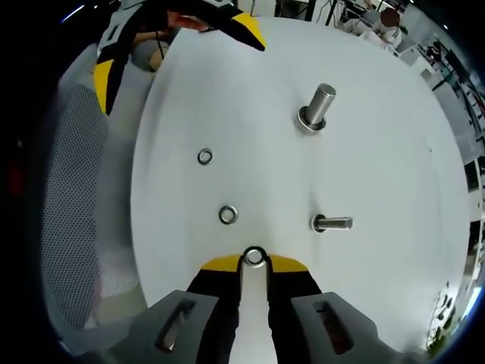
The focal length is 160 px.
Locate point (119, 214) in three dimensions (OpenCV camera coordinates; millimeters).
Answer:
(-188, 43, 176)

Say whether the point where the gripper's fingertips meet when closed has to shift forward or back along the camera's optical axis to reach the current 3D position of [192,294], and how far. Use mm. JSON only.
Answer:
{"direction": "back", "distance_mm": 70}

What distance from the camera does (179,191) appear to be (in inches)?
6.49

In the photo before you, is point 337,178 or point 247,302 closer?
point 247,302

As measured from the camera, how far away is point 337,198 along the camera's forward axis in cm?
16.1

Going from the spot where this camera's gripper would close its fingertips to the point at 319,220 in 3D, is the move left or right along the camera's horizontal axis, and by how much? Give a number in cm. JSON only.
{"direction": "right", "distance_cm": 6.6}

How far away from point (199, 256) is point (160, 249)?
49 mm

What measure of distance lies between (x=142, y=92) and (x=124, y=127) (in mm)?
78

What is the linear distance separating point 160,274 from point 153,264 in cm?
1.5

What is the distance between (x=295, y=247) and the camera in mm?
151

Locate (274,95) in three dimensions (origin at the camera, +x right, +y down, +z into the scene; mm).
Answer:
(36, -122, 191)

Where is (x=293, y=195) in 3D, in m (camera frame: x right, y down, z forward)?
(0.046, 0.010, 0.163)

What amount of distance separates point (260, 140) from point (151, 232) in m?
0.16

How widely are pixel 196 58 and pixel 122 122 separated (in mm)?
173

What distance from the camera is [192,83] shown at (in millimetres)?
200

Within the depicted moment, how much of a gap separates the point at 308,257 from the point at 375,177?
138 millimetres

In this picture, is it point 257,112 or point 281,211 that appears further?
point 257,112

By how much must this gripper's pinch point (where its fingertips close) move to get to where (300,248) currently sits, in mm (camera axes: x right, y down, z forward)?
(49, 3, 25)

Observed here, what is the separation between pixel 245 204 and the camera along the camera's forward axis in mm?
161

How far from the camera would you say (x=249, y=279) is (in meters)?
0.14

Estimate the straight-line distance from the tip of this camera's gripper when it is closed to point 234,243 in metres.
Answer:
0.03

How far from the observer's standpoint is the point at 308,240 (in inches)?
5.99

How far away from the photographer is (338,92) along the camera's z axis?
196 millimetres

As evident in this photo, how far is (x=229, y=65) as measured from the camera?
20.9cm
